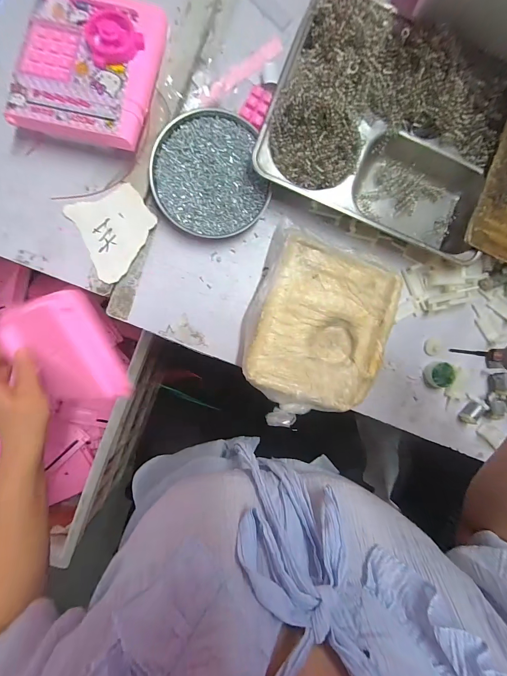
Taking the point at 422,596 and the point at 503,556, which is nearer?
the point at 422,596

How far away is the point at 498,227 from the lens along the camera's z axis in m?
0.354

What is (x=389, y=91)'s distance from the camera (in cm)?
33.9

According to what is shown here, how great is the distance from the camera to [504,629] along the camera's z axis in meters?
0.196

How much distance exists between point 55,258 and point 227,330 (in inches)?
8.62

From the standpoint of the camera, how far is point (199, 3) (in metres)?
0.366

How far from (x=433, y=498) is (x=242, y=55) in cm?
87.4

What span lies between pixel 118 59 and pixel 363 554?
20.41 inches

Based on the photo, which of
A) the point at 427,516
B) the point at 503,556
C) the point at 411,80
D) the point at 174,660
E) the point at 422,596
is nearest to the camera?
the point at 174,660

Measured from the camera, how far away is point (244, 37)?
0.379 meters

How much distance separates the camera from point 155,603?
0.187 meters

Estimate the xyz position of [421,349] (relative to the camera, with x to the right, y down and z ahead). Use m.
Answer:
(0.221, 0.018, 0.402)

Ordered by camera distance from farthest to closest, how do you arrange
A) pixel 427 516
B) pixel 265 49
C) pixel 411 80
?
pixel 427 516
pixel 265 49
pixel 411 80

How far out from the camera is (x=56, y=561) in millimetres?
592

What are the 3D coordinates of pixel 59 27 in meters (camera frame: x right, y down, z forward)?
(-0.199, -0.318, 0.332)

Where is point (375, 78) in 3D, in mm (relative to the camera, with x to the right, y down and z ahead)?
(127, -267, 333)

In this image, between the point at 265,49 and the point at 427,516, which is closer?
the point at 265,49

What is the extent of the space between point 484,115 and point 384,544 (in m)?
0.470

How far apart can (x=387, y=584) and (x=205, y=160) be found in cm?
44.3

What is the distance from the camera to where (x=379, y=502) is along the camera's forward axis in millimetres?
300

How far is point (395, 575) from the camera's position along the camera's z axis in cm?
22.3

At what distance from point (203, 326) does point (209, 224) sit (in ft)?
0.397

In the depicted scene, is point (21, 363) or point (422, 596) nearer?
point (422, 596)
